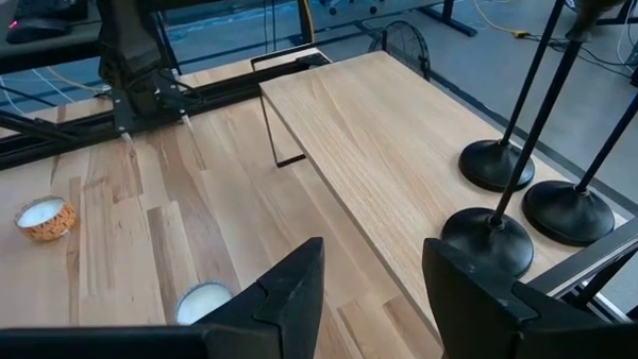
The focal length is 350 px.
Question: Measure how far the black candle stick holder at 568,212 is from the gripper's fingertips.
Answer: about 23.9 cm

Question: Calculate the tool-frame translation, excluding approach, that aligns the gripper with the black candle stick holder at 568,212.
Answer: 16.8 cm right, 5.7 cm down

